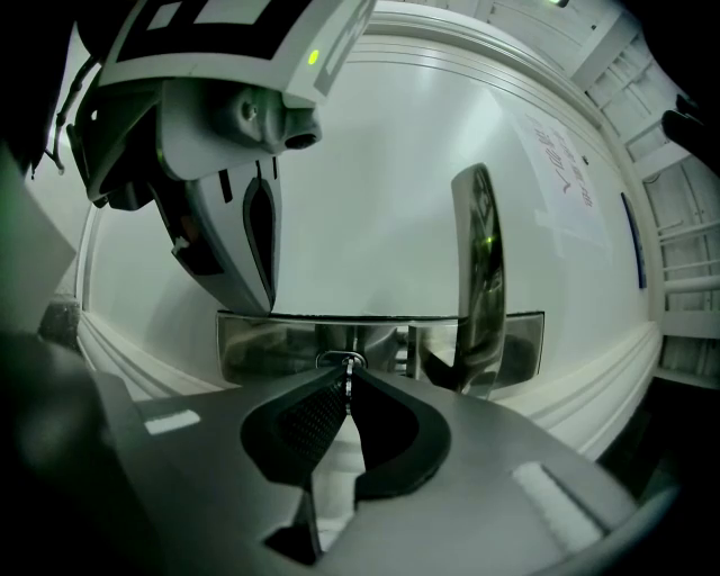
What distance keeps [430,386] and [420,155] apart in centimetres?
20.3

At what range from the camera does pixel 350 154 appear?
15.0 centimetres

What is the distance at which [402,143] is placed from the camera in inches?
5.85

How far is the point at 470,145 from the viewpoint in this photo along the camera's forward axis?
14.5cm

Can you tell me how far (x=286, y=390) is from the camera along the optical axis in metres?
0.072

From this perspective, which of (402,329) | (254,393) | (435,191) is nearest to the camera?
(254,393)

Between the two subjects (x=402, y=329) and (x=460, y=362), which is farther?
(x=402, y=329)

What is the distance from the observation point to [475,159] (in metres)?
0.144

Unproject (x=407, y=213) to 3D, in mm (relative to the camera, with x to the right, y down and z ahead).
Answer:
(45, -64, 142)

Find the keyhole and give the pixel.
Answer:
(341, 362)

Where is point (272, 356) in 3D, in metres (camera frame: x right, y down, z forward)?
(-0.072, 0.060, 0.129)

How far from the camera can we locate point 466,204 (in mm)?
76

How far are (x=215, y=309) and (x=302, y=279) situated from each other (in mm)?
99

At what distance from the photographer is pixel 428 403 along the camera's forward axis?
6.4 centimetres

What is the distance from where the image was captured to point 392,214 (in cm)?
14.3

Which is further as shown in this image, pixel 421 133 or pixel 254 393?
pixel 421 133

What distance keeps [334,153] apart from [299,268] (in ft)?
0.412

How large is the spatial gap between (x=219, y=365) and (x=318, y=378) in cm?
12.8
